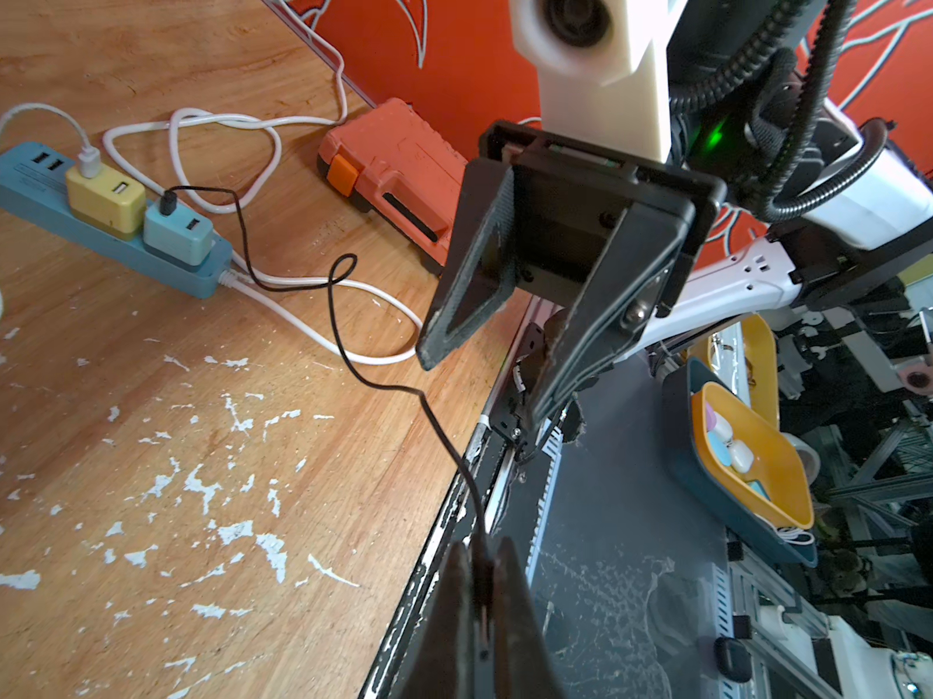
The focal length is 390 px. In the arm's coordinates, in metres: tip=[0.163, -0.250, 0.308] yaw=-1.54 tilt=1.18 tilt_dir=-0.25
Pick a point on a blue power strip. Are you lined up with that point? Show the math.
Blue power strip: at (33, 183)
Spot straight below the gripper: (266, 613)
Offset right in the image ≈ -0.247 m
Offset up in the image ≈ 0.255 m
Image right, in the arm's axes = (cos(yaw), sin(yaw)) = (cos(-1.54), sin(-1.54)) = (0.031, -1.000)
Image up, in the arm's axes = (-sin(yaw), cos(yaw)) = (1.000, 0.031)
Move = offset right × image right + offset up × image up = -0.247 × (0.031, -1.000) + 0.255 × (1.000, 0.031) = (0.247, 0.255) m
Goal = tip + move = (0.163, -0.250) + (0.247, 0.255) = (0.410, 0.005) m
Distance to move = √(0.247² + 0.255²) = 0.355 m
Lined up (within 0.02 m)? 0.355 ≥ 0.02, so no
